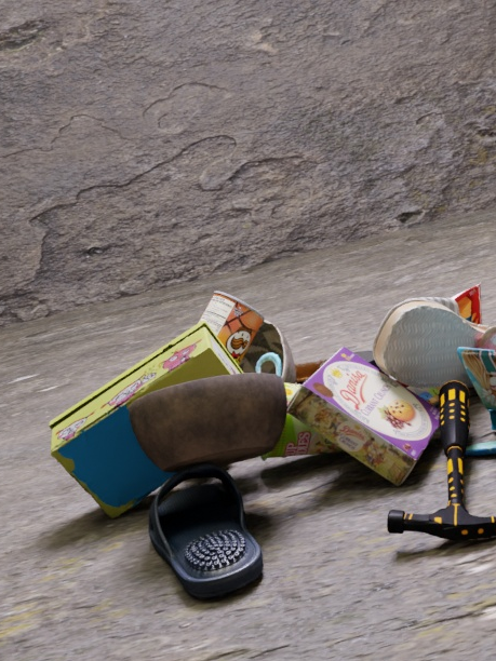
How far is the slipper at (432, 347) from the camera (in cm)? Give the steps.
Edge pixels: (373, 343), (475, 343)
Real span across the view ≈ 12.6 cm
Span in pixels = 475 − 373 = 102 px
Focal length ≈ 990 px
Distance from the camera = focal length × real span ÷ span in pixels = 990 × 12.6 ÷ 102 = 122.3 cm
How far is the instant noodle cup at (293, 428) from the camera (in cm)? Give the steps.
Edge pixels: (298, 383), (298, 456)
Real span across the view ≈ 8.6 cm
Span in pixels = 456 − 383 = 73 px
Distance from the camera = focal length × real span ÷ span in pixels = 990 × 8.6 ÷ 73 = 116.6 cm
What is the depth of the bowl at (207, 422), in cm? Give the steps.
Edge pixels: (133, 431), (287, 407)
Real span across the view ≈ 16.0 cm
Span in pixels = √((287 − 133)² + (431 − 407)²) = 156 px
Distance from the camera = focal length × real span ÷ span in pixels = 990 × 16.0 ÷ 156 = 101.5 cm
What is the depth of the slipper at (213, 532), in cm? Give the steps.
Edge pixels: (178, 472), (225, 597)
Real span across the view ≈ 13.2 cm
Span in pixels = √((225 − 178)² + (597 − 472)²) = 134 px
Distance from the camera = focal length × real span ÷ span in pixels = 990 × 13.2 ÷ 134 = 97.5 cm
